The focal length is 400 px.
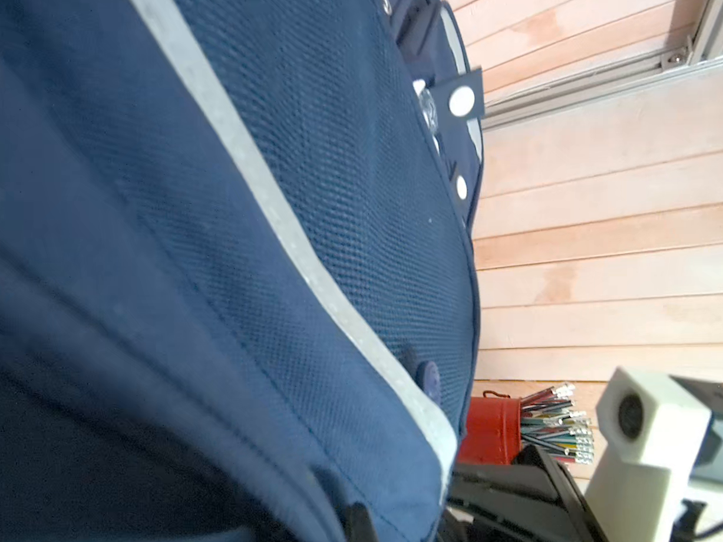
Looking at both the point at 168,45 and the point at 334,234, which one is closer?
the point at 168,45

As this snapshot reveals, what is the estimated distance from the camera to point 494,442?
19.63 inches

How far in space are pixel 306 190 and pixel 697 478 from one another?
0.186 m

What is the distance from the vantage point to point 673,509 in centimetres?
16.3

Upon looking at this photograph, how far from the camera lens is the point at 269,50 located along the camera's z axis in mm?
82

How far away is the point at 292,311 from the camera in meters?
0.083

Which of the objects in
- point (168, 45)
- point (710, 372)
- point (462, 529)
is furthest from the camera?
point (710, 372)

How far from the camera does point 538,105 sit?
0.735m

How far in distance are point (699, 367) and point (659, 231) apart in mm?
193

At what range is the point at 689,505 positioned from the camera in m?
0.181

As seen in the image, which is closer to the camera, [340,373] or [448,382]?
[340,373]

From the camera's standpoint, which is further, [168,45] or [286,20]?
[286,20]

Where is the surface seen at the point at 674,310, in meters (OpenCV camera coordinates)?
(0.459, 0.057, 0.619)

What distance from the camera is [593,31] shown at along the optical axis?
2.061ft

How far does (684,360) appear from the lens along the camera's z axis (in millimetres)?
604

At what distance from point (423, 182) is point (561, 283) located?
0.609m

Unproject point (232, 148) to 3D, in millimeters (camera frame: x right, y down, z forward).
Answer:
(-23, -20, 70)

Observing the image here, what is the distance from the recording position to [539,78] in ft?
2.334

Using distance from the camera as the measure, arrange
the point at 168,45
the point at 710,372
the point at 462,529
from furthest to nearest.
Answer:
the point at 710,372
the point at 462,529
the point at 168,45

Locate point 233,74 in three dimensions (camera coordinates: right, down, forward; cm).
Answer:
(-2.3, -3.2, 7.2)

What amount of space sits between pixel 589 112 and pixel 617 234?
20.2 cm

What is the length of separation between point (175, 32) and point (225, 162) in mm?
19

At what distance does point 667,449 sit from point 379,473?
0.414 ft
